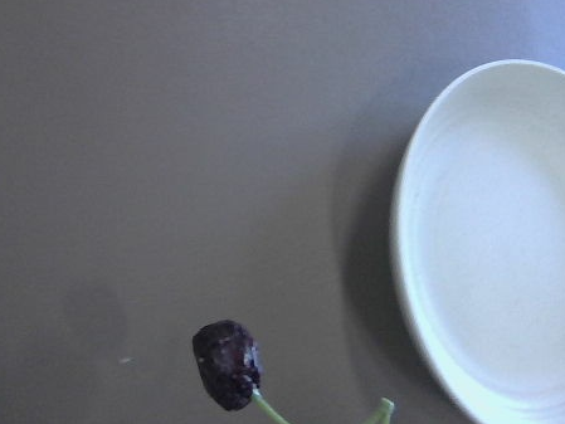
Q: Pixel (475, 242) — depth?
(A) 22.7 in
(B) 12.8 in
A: (B) 12.8 in
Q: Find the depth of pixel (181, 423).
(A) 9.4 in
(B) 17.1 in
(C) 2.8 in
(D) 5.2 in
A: (A) 9.4 in
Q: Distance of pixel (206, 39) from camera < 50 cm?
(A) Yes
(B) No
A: (A) Yes
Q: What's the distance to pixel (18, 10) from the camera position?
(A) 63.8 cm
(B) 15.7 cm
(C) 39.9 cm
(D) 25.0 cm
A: (D) 25.0 cm
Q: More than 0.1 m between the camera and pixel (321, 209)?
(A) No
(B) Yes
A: (B) Yes
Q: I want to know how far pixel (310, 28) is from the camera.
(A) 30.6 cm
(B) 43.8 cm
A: (A) 30.6 cm
